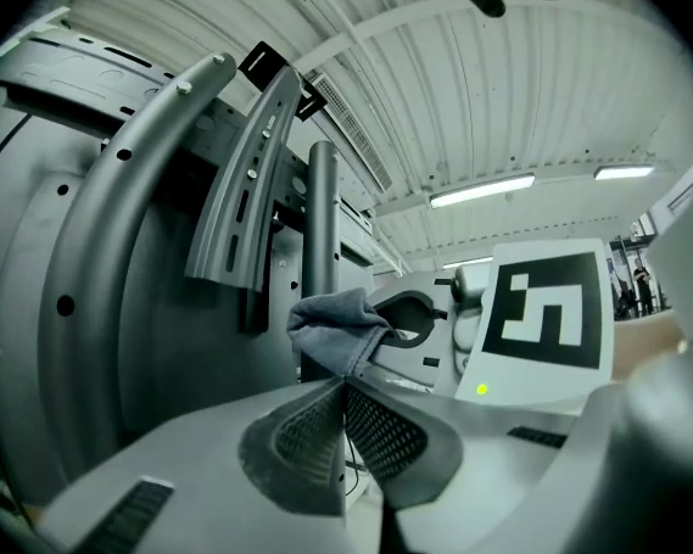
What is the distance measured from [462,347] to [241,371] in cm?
21.0

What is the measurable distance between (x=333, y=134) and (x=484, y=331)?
63.54 inches

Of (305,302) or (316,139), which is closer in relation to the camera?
(305,302)

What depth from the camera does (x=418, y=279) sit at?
0.529ft

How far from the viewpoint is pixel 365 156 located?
55.88 inches

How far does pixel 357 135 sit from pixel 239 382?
65.30 inches

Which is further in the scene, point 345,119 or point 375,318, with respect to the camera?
point 345,119

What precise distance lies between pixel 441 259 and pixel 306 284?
13.587ft

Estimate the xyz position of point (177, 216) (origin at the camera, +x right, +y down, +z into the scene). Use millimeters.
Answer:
(-182, -69, 151)

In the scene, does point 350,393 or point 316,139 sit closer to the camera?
point 350,393

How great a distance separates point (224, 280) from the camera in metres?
0.14

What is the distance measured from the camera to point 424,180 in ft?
6.47

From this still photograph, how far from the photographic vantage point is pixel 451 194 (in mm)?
1663

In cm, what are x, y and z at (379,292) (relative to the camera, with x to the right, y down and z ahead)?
(3.3, 1.6, 18.0)

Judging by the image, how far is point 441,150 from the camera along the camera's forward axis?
1.56 metres

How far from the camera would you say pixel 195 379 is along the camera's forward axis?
12.9 centimetres

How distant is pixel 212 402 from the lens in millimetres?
133

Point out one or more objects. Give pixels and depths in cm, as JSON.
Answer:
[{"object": "cloth", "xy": [337, 326], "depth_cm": 15.0}]
